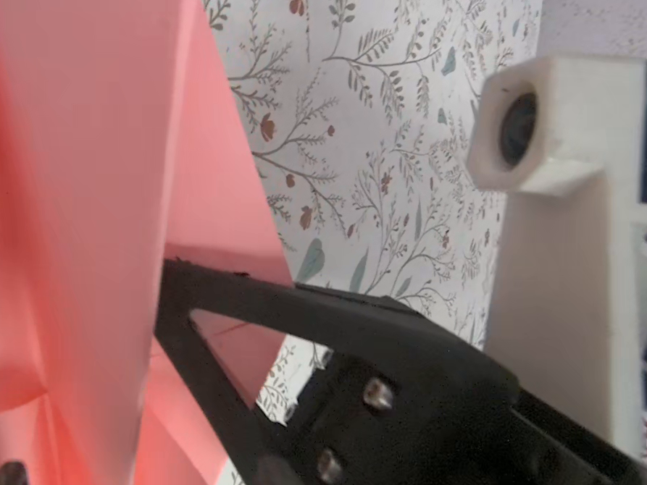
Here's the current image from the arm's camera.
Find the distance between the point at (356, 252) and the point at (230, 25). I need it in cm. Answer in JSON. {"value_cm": 16.5}
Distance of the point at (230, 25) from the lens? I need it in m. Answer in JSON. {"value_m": 0.191}
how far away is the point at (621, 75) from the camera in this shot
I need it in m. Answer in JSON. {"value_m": 0.137}
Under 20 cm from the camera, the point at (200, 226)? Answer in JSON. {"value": true}
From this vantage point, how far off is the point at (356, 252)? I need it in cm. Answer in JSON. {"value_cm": 32.1}
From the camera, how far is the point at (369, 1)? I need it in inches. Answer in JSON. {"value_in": 11.6}
